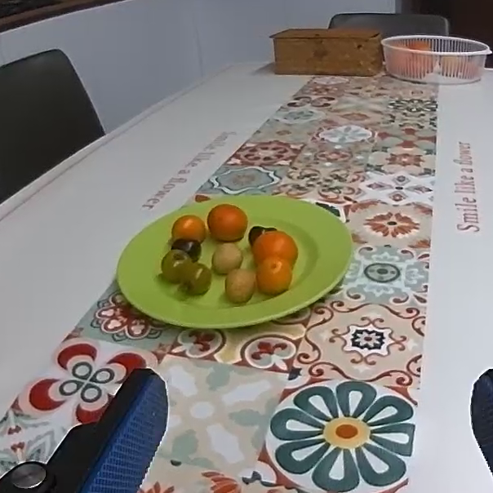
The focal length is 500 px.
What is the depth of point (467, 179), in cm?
61.8
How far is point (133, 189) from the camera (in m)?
0.637
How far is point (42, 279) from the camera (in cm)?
46.3
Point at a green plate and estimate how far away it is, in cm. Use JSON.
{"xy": [318, 231], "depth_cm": 49.2}
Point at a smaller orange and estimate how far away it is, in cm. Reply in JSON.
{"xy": [191, 228], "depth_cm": 47.9}
